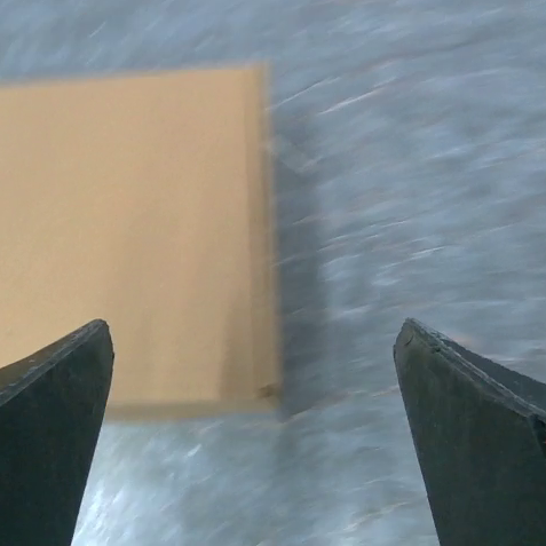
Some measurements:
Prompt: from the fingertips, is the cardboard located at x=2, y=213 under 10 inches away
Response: Yep

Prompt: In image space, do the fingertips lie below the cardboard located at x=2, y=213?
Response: Yep

